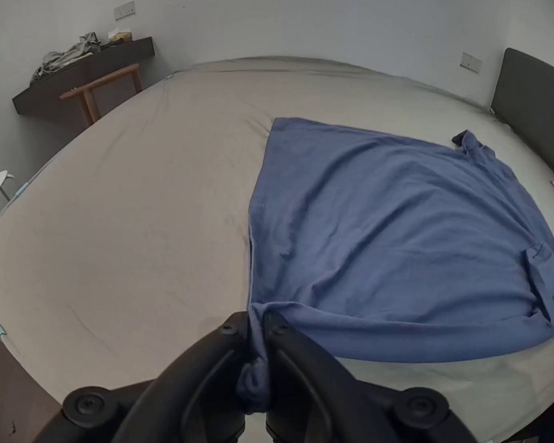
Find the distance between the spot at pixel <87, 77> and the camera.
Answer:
65.6 centimetres
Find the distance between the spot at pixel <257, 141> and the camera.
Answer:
41.7 centimetres
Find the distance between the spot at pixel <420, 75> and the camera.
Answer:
100.8 centimetres
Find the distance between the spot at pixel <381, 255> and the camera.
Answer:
24.3 centimetres
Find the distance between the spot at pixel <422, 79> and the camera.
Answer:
102.5 centimetres
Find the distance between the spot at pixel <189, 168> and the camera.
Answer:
35.9 centimetres
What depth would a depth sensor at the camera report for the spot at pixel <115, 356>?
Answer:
16.0 centimetres
